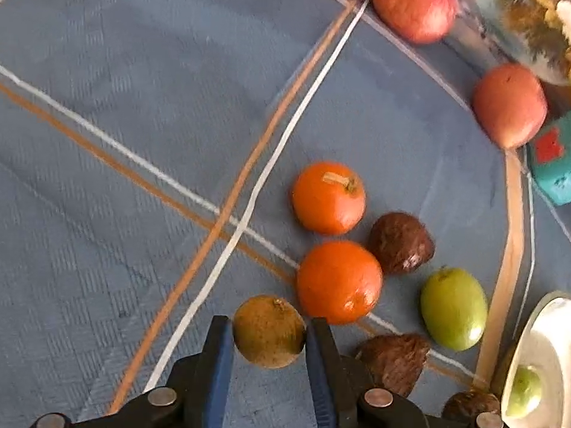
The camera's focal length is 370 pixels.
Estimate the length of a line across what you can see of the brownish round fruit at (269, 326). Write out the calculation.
Real size ≈ 2.5 cm
Edges: (269, 295), (269, 369)
Apparent size = 369 − 295 = 74 px
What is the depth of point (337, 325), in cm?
16.2
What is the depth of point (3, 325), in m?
0.119
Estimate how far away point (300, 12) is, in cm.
23.3
